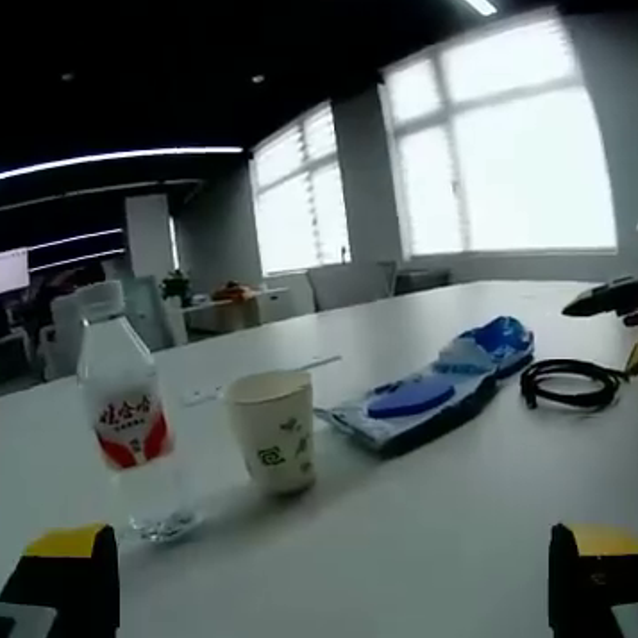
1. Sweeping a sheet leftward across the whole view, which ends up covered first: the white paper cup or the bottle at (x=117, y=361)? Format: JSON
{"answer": "the white paper cup"}
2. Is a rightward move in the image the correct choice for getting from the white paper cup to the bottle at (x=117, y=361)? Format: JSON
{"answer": "no"}
